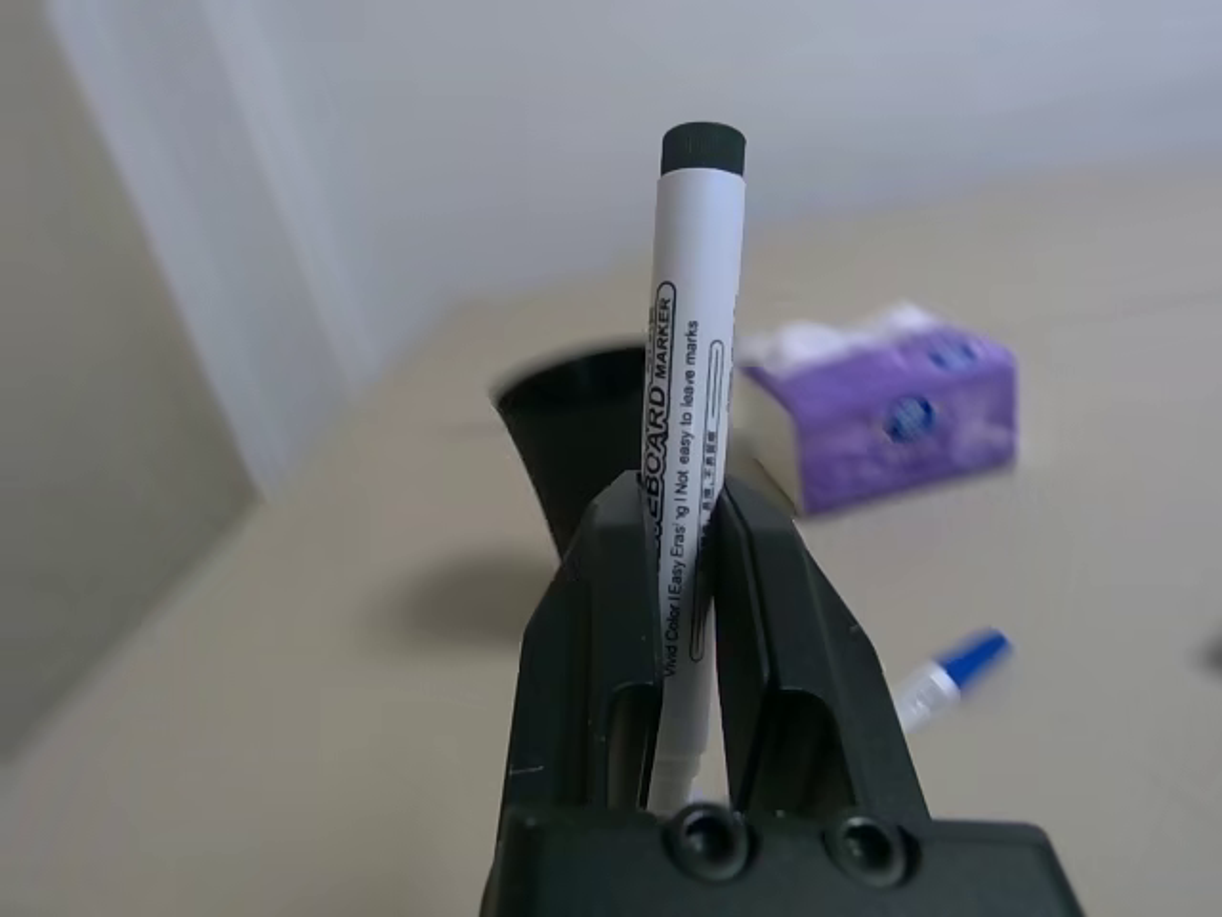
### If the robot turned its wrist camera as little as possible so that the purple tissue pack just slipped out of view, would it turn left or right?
Left

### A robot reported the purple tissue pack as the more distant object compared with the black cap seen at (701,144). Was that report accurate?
Yes

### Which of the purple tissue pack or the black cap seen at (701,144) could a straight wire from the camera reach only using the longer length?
The purple tissue pack

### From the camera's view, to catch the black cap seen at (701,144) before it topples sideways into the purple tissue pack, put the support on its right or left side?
Right

